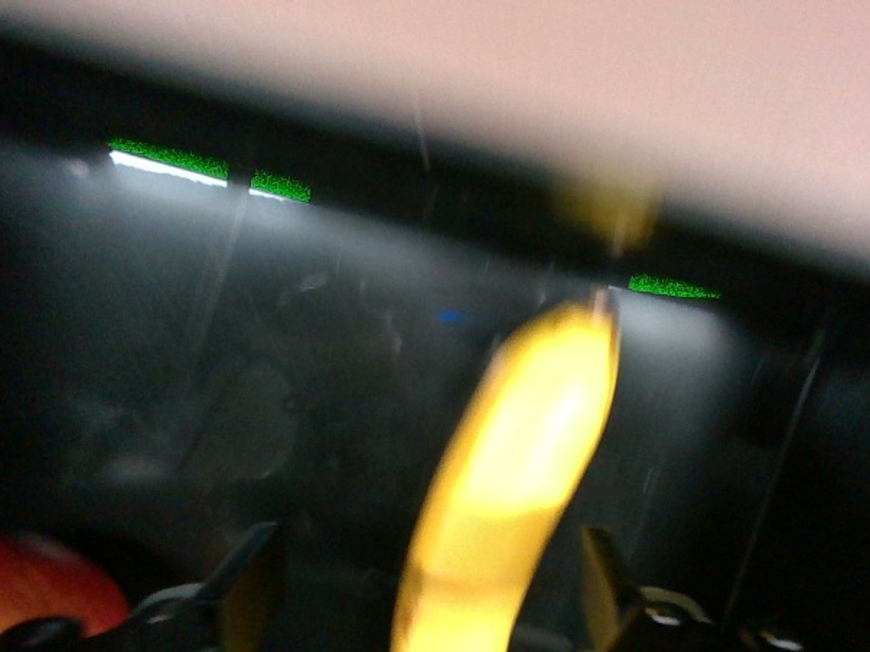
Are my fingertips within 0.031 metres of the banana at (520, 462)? no
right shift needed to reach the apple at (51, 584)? no
